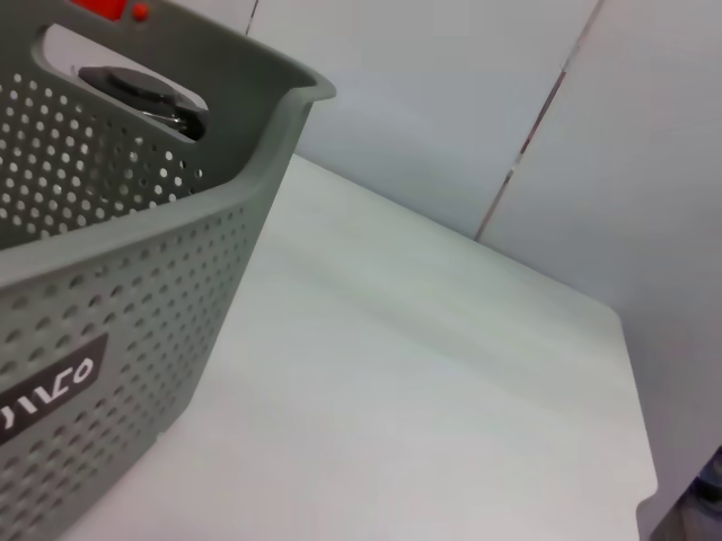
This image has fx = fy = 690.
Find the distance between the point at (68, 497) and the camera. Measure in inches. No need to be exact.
About 10 in from the camera.
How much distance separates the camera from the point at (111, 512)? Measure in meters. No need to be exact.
It's 0.30 m away.
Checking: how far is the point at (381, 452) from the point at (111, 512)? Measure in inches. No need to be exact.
It's about 7 in.
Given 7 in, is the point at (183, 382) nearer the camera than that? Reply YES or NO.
NO.
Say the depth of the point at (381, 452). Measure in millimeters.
Roughly 416 mm from the viewpoint.
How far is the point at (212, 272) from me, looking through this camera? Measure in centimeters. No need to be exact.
The depth is 29 cm.
